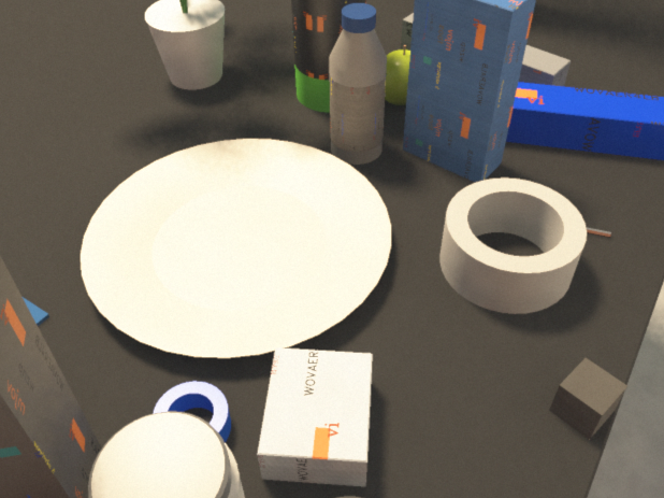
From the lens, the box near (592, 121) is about 25.8 inches away.
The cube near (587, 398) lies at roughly 17.5 inches from the camera.
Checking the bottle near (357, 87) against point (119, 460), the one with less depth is point (119, 460).
